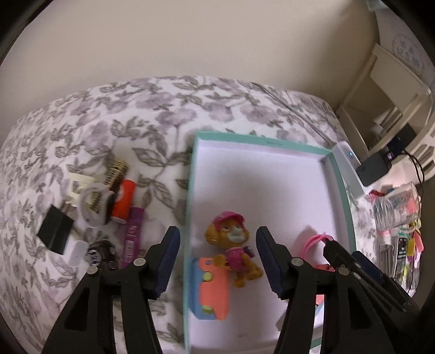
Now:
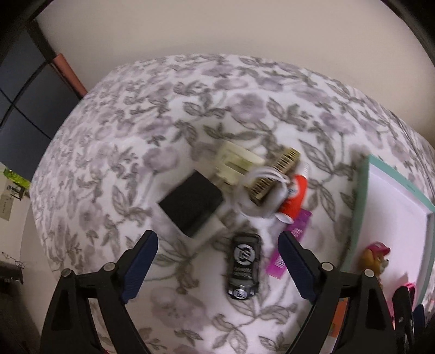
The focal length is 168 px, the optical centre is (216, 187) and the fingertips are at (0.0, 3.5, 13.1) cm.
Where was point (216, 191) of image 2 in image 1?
[63, 215]
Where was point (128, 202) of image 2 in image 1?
[34, 244]
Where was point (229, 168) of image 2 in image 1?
[76, 194]
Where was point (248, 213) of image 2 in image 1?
[94, 225]
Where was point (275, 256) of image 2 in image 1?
[124, 254]
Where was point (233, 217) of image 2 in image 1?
[91, 232]
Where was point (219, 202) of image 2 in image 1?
[71, 223]
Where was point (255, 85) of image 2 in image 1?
[105, 112]
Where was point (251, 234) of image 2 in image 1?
[100, 241]
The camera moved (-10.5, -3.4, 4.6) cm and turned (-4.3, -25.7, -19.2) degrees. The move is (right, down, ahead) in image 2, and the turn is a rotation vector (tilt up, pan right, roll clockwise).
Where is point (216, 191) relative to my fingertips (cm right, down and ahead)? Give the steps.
Match in image 1: (63, 215)
Lens distortion: too large to triangulate
Estimated depth ~ 14.6 cm
Right of the camera = (x - centre x) * depth / focal length = (216 - 216) * 14.6 / 168 = 0.0 cm
Down from the camera = (y - centre y) * depth / focal length = (191 - 187) * 14.6 / 168 = 0.3 cm
Offset = (right, down, depth) - fingertips = (0.0, 0.3, 14.6) - (0.0, 3.5, 13.1) = (0.0, -3.2, 1.5) cm
Is that point where the fingertips would close? no
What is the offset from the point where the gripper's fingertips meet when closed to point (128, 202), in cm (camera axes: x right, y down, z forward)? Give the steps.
Match in image 1: (34, 244)
Lens distortion: too large to triangulate
Estimated depth ~ 21.8 cm
Right of the camera ~ -12.8 cm
Down from the camera ~ 2.2 cm
Offset = (right, down, depth) - fingertips = (-12.8, 2.2, 21.8) - (0.0, 3.5, 13.1) = (-12.8, -1.3, 8.7) cm
Is that point where the fingertips would close? no
